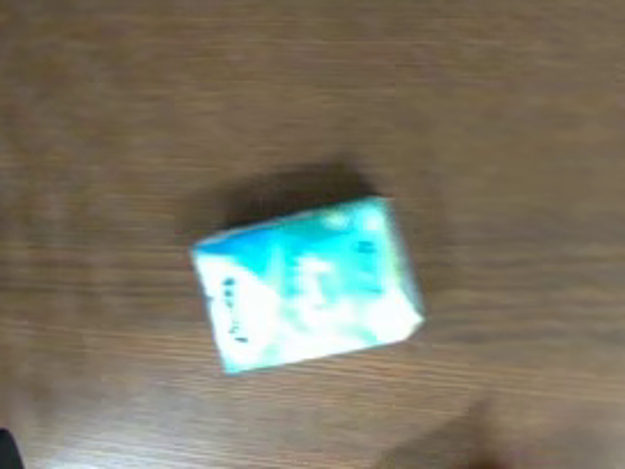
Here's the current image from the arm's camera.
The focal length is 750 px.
Operator: How much distance separates the camera from the spot at (384, 389)?
Robot: Roughly 30.1 centimetres from the viewpoint.
Operator: Quick one: depth of the spot at (67, 136)?
Robot: 32.7 centimetres, roughly.
Operator: Looking at this photo, what's the depth of the spot at (614, 132)?
Robot: Roughly 26.5 centimetres.
Operator: Looking at this photo, what's the depth of the spot at (559, 281)?
Robot: Somewhere near 27.7 centimetres.
